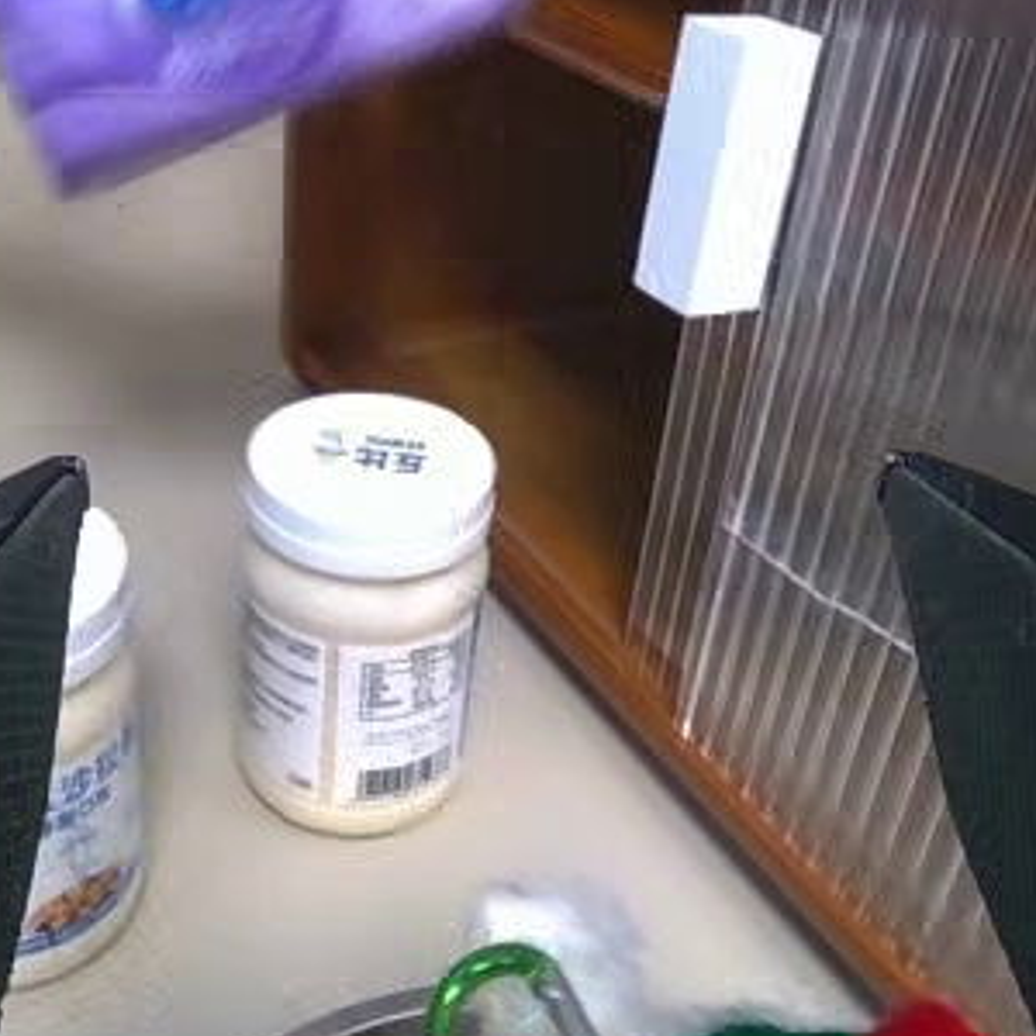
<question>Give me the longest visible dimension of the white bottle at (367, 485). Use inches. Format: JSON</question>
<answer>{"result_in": 4.1}</answer>
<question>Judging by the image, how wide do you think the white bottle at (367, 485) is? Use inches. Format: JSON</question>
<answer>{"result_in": 2.0}</answer>
